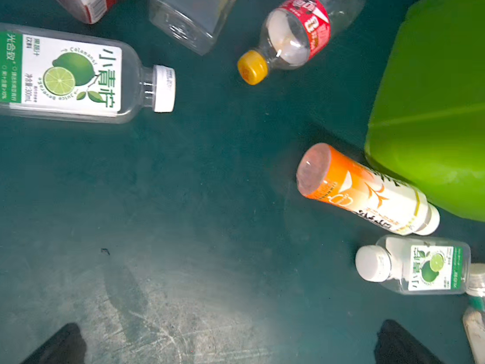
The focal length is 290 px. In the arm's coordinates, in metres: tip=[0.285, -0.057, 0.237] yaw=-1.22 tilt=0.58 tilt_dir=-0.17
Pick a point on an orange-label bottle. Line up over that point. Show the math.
Orange-label bottle: at (365, 195)
Spot straight below the gripper: (158, 223)
Gap right in the image ≈ 0.210 m
Gap up in the image ≈ 0.024 m
Image right, in the arm's axes = (cos(yaw), sin(yaw)) = (cos(-1.22), sin(-1.22)) = (0.344, -0.939)
Image up, in the arm's axes = (-sin(yaw), cos(yaw)) = (0.939, 0.344)
Move = gap right × image right + gap up × image up = 0.210 × (0.344, -0.939) + 0.024 × (0.939, 0.344) = (0.095, -0.189) m
New position = tip + move = (0.285, -0.057) + (0.095, -0.189) = (0.380, -0.246) m
Length of the move = √(0.095² + (-0.189)²) = 0.212 m
Lined up already (within 0.02 m)? 0.212 ≥ 0.02, so no
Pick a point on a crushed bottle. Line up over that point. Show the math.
Crushed bottle: at (298, 34)
Spot straight below the gripper: (158, 223)
Gap right in the image ≈ 0.130 m
Gap up in the image ≈ 0.177 m
Image right, in the arm's axes = (cos(yaw), sin(yaw)) = (cos(-1.22), sin(-1.22)) = (0.344, -0.939)
Image up, in the arm's axes = (-sin(yaw), cos(yaw)) = (0.939, 0.344)
Move = gap right × image right + gap up × image up = 0.130 × (0.344, -0.939) + 0.177 × (0.939, 0.344) = (0.211, -0.061) m
New position = tip + move = (0.285, -0.057) + (0.211, -0.061) = (0.496, -0.118) m
Length of the move = √(0.211² + (-0.061)²) = 0.220 m
Lined up already (within 0.02 m)? 0.220 ≥ 0.02, so no
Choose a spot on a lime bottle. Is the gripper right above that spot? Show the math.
Lime bottle: at (69, 72)
Spot straight below the gripper: (158, 223)
Gap right in the image ≈ -0.077 m
Gap up in the image ≈ 0.126 m
Image right, in the arm's axes = (cos(yaw), sin(yaw)) = (cos(-1.22), sin(-1.22)) = (0.344, -0.939)
Image up, in the arm's axes = (-sin(yaw), cos(yaw)) = (0.939, 0.344)
Move = gap right × image right + gap up × image up = -0.077 × (0.344, -0.939) + 0.126 × (0.939, 0.344) = (0.092, 0.116) m
New position = tip + move = (0.285, -0.057) + (0.092, 0.116) = (0.377, 0.059) m
Length of the move = √(0.092² + 0.116²) = 0.148 m
Lined up (within 0.02 m)? 0.148 ≥ 0.02, so no
